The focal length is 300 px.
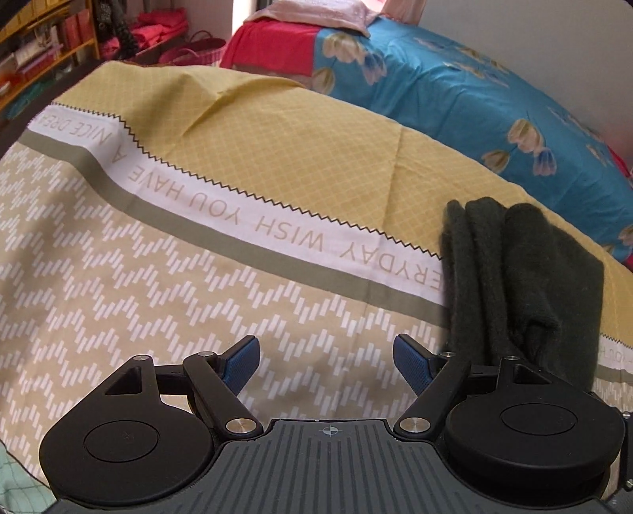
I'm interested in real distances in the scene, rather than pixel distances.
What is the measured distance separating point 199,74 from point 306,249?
29.9 centimetres

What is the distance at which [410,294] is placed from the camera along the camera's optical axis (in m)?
0.268

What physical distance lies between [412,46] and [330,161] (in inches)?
30.70

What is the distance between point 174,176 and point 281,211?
0.125 metres

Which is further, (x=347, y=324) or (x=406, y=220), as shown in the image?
(x=406, y=220)

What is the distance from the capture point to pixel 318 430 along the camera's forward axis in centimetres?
6.2

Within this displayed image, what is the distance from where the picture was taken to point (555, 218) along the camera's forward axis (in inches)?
15.03

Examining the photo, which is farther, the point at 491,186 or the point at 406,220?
the point at 491,186

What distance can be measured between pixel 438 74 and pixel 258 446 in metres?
0.863

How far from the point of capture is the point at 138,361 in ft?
0.286

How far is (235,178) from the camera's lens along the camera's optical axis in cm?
29.0

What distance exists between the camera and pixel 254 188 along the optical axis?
29.0cm

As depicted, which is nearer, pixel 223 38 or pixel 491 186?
pixel 491 186

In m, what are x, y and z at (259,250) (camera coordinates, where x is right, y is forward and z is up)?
(-0.063, 0.265, 0.017)

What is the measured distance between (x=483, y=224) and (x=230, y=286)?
0.841ft

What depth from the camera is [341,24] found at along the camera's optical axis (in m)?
0.622

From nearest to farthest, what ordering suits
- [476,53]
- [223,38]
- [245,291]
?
1. [245,291]
2. [476,53]
3. [223,38]

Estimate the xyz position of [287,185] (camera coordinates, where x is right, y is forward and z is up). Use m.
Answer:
(-0.042, 0.298, 0.088)

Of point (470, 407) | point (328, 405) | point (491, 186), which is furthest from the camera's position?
point (491, 186)

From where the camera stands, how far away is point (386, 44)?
0.666 m

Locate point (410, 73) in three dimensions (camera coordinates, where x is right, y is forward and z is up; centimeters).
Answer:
(21.4, 62.5, 51.1)

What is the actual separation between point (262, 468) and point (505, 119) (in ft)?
2.900

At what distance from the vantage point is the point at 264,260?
0.861 ft
